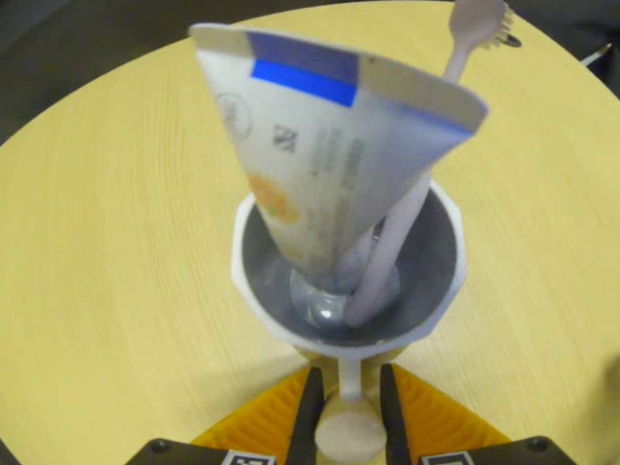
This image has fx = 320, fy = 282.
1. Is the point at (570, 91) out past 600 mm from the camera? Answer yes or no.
no
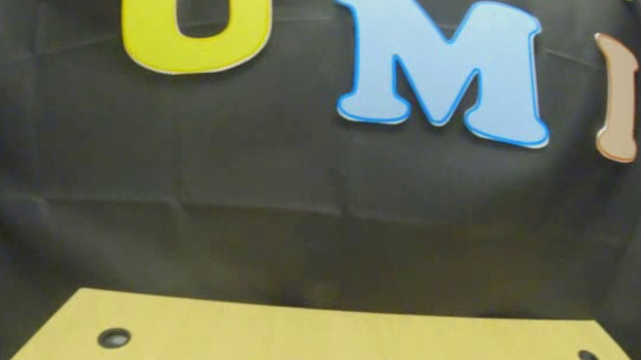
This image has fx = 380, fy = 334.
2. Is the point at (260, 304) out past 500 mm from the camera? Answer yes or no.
yes
